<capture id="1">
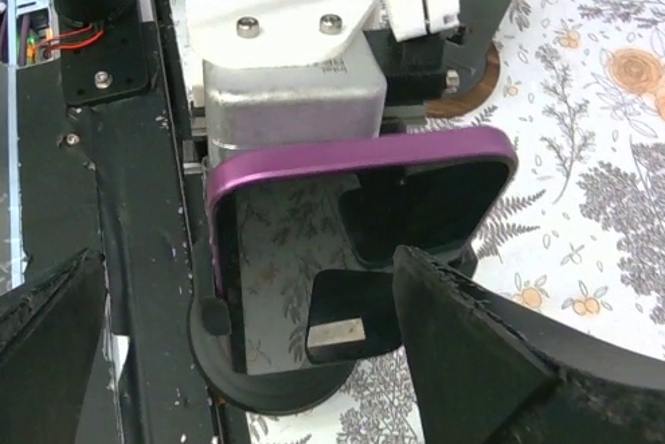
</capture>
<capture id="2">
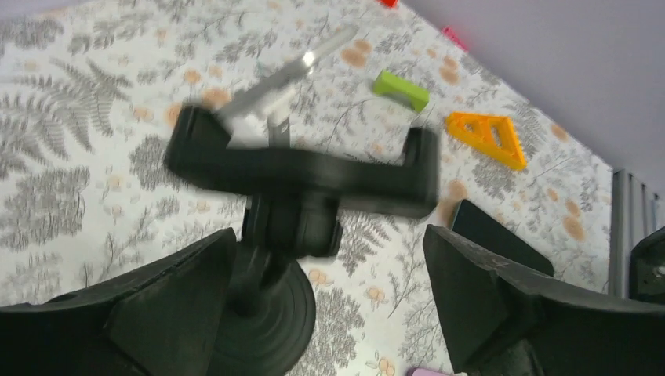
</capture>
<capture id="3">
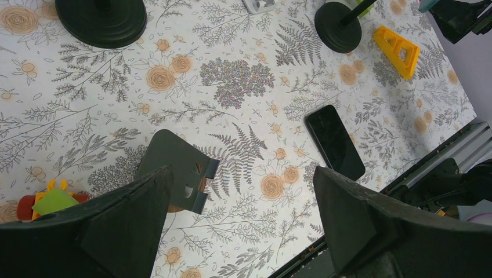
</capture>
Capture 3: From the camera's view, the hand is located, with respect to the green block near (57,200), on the right.
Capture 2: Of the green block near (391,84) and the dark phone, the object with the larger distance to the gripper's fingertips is the green block.
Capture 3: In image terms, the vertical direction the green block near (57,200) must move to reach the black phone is up.
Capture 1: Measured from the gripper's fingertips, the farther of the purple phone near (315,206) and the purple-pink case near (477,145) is the purple-pink case.
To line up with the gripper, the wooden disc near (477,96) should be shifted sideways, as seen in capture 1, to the left.
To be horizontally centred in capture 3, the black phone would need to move left.
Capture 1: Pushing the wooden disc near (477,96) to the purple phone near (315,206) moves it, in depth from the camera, closer
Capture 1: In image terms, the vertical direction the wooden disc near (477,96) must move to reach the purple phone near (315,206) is down.
